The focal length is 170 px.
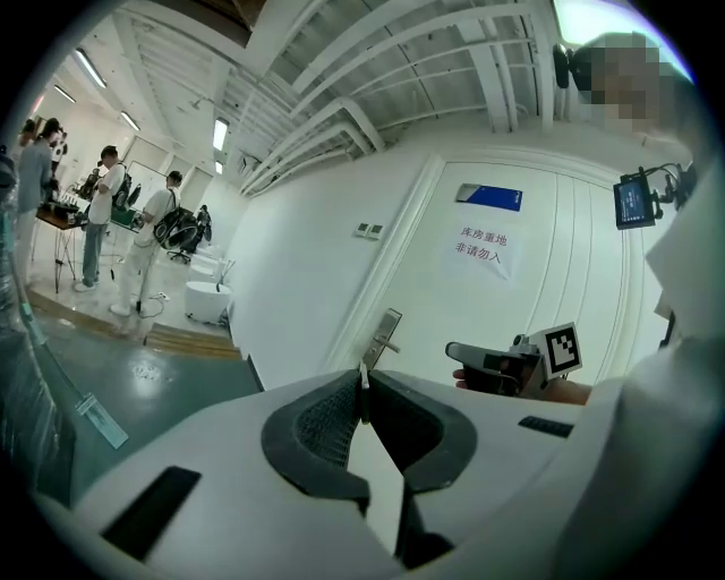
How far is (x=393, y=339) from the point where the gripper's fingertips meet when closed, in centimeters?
63.5

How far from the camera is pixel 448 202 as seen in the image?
0.730 metres

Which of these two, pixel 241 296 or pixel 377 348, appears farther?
pixel 241 296

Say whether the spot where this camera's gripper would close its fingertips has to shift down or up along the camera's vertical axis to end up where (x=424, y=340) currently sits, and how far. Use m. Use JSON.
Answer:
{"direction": "down", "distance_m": 0.153}

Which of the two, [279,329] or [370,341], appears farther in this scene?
[279,329]

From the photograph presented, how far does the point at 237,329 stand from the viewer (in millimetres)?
1947

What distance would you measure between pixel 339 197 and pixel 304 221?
0.466 m

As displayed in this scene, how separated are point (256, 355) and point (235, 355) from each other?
0.456 metres

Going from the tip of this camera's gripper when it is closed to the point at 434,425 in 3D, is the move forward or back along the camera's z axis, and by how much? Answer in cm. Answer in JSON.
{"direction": "back", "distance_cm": 5.4}

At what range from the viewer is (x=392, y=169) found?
3.377ft

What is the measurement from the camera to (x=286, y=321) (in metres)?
1.240

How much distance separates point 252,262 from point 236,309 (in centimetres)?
74.9

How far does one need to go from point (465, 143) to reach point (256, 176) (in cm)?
369.8

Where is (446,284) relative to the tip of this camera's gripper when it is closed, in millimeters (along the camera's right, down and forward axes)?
(329, -65, 531)

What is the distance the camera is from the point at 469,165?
70.0 cm

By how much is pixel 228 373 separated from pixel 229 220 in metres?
5.159

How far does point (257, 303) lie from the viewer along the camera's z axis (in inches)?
67.03

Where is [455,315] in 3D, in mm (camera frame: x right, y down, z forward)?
(349, 104, 588)

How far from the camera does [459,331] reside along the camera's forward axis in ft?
1.854

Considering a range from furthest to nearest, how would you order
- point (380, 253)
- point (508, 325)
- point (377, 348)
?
point (380, 253) > point (377, 348) > point (508, 325)

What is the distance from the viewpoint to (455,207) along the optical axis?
0.698 m

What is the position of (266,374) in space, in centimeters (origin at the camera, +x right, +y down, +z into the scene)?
(-78.5, 71.4, 121.4)

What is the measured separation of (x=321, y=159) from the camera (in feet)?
5.091

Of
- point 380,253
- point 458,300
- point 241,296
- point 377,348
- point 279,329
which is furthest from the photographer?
point 241,296

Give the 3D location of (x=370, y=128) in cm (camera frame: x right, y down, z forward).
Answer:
(6.4, -117.6, 99.0)

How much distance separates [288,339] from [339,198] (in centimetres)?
116.3

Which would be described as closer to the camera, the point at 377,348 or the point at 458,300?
the point at 458,300
